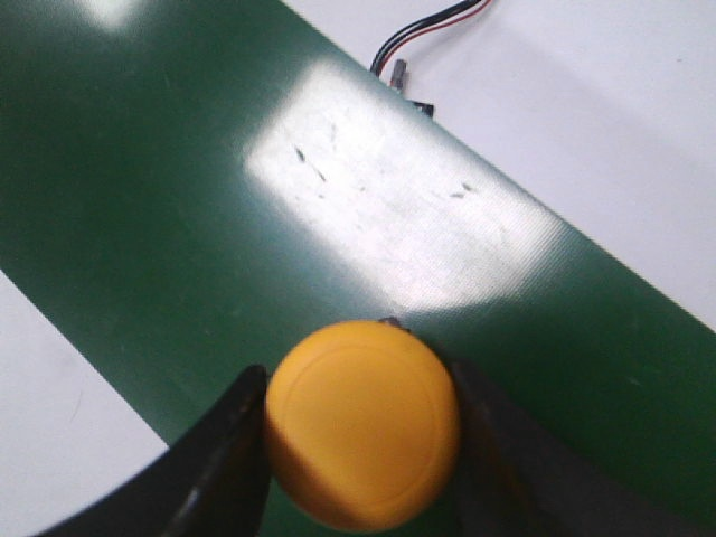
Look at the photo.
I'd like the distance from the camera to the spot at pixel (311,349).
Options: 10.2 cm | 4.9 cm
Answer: 10.2 cm
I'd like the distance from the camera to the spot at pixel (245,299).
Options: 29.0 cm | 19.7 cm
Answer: 19.7 cm
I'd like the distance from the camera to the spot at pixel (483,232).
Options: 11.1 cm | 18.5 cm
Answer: 18.5 cm
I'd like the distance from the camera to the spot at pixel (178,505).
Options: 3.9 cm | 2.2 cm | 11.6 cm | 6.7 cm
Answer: 6.7 cm
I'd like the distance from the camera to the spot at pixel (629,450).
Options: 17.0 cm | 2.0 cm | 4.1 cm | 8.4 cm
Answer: 17.0 cm
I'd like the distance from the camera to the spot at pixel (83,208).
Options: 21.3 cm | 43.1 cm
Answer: 21.3 cm
